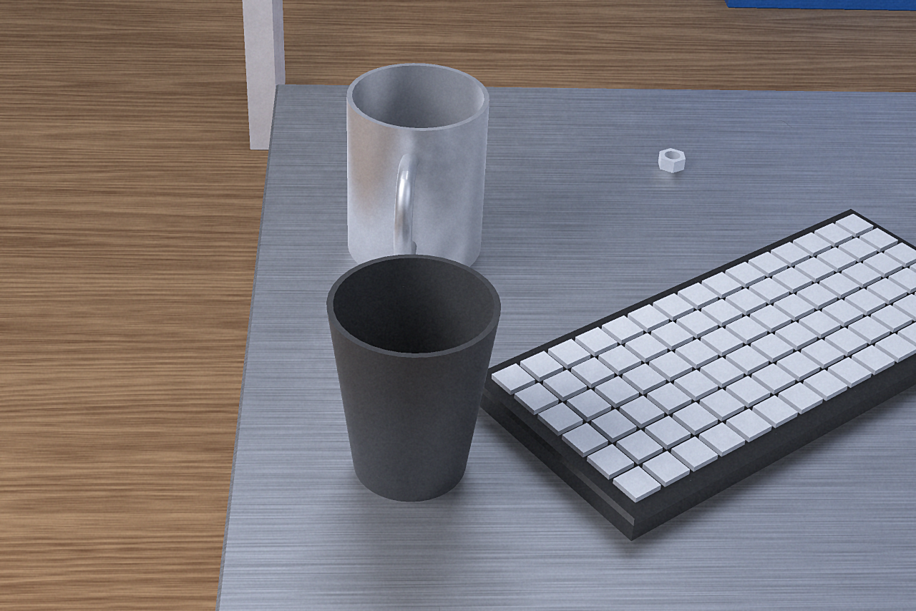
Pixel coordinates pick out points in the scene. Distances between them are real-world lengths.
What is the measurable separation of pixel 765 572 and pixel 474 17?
2080 millimetres

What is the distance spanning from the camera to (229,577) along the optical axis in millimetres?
642

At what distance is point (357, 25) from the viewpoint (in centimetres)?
258.3

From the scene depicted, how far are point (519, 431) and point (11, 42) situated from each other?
78.78 inches

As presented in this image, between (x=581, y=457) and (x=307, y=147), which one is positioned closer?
(x=581, y=457)

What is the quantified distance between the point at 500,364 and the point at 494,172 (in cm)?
22.0

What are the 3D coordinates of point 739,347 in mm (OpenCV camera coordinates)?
(152, 23, 771)

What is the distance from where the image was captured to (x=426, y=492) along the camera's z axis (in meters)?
0.683

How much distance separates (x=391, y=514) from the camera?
679 mm

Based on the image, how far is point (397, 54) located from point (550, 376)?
1.822 m

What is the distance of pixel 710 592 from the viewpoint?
647 mm

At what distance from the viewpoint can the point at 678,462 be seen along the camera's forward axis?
0.691 m

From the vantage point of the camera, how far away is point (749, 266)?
0.830 metres

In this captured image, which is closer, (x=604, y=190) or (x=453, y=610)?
(x=453, y=610)

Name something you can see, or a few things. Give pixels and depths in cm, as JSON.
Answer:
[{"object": "cup", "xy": [406, 392], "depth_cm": 63.4}, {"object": "mug", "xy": [416, 162], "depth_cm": 77.5}]

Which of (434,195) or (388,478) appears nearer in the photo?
(388,478)

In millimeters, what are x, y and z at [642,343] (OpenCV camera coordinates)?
(99, 20, 766)

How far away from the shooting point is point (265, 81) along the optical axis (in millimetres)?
2137
